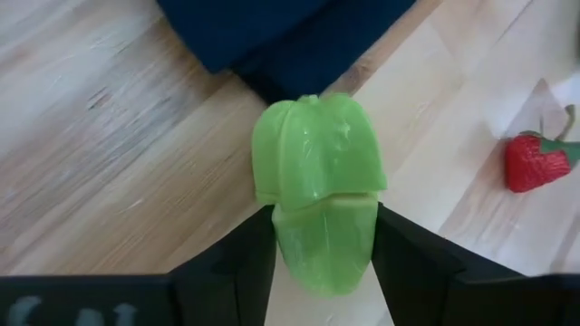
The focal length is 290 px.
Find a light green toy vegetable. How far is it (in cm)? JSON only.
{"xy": [319, 176], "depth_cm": 9.2}
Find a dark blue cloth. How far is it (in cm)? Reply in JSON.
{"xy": [288, 42], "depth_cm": 11.9}
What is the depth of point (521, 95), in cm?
19.1
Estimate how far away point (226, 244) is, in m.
0.074
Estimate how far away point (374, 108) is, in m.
0.149
